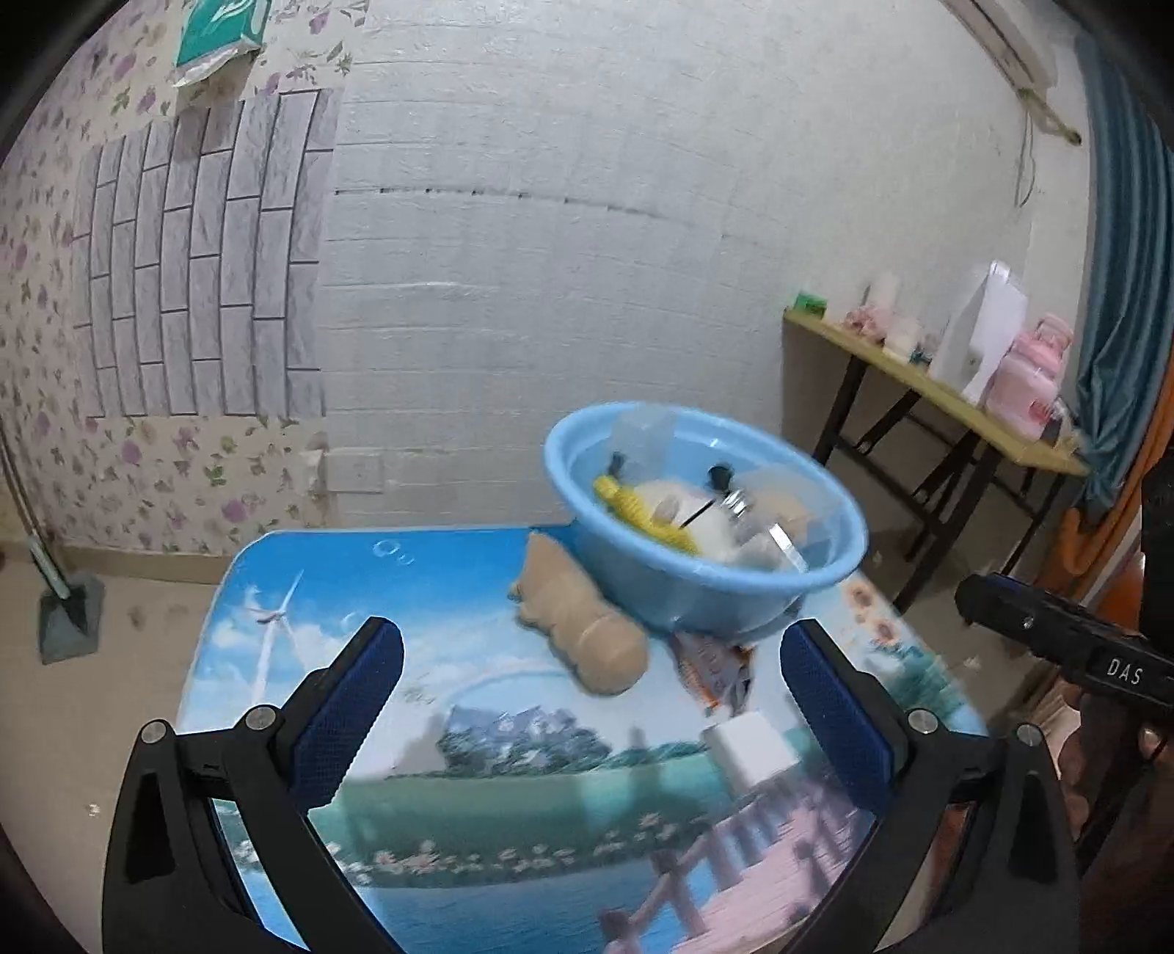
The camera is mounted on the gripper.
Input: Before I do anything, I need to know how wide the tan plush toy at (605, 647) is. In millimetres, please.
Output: 41mm
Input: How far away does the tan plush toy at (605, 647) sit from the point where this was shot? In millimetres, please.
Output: 238mm
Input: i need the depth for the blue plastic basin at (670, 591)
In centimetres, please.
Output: 26.2cm
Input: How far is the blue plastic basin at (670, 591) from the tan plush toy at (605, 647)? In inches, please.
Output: 2.1in
